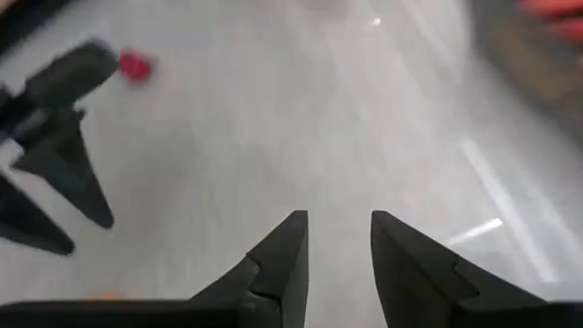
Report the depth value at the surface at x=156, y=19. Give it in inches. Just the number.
15.1
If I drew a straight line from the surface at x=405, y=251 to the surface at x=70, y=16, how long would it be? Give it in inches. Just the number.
21.1
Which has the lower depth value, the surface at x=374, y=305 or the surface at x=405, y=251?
surface at x=405, y=251
